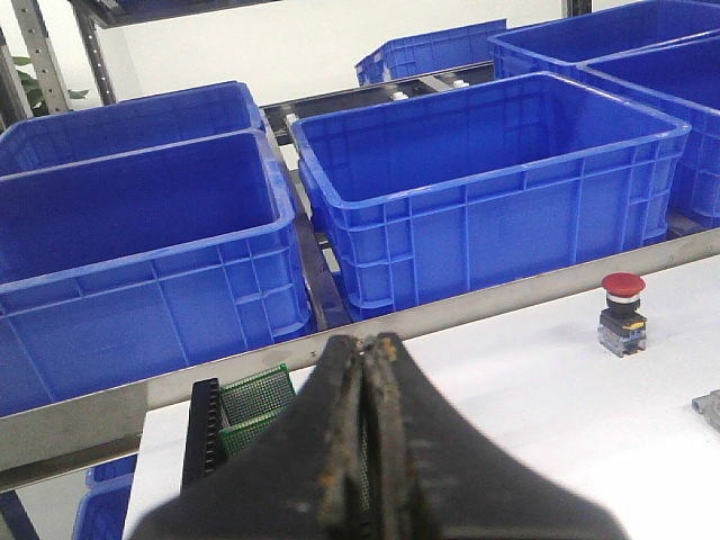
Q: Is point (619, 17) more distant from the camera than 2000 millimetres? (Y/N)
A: N
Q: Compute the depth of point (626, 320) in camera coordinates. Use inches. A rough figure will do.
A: 21 inches
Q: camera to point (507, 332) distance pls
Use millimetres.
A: 626 millimetres
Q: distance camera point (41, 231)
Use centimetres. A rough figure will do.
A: 79 centimetres
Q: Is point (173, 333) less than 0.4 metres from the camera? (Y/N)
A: N
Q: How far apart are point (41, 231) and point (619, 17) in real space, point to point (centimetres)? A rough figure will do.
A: 120 centimetres
